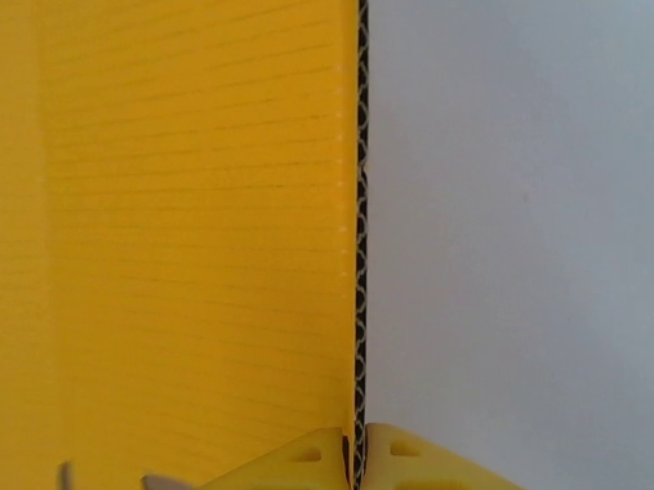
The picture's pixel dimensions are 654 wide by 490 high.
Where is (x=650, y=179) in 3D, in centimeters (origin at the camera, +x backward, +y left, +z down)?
(-21.3, -14.1, -2.8)

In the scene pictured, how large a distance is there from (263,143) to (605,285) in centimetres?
15.6

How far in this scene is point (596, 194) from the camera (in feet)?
0.69

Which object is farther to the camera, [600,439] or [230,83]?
[600,439]

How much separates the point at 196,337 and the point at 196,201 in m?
0.04

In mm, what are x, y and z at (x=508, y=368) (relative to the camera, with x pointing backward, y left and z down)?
(-191, -71, 48)

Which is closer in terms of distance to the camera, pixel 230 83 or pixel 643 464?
pixel 230 83

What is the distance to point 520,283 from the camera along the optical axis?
0.20 meters

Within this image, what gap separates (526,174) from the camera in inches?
8.24

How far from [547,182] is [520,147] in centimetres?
1.9

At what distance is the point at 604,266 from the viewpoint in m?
0.20

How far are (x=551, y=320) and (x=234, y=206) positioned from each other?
136 millimetres

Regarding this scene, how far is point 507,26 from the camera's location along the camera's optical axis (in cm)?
22.4

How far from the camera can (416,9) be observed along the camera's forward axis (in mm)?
222

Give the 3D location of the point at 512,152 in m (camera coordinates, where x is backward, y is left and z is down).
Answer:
(-0.211, -0.079, -0.039)

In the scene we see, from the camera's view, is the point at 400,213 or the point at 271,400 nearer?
the point at 271,400

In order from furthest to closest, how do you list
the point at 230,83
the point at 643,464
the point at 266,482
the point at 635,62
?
the point at 635,62 > the point at 643,464 > the point at 230,83 > the point at 266,482

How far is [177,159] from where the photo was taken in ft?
0.45

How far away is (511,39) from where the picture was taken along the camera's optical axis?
0.22 m

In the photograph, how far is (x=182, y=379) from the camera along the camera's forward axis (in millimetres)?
144

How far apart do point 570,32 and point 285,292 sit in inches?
7.44

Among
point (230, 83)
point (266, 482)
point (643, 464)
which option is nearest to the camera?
point (266, 482)

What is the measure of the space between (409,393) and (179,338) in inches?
3.50
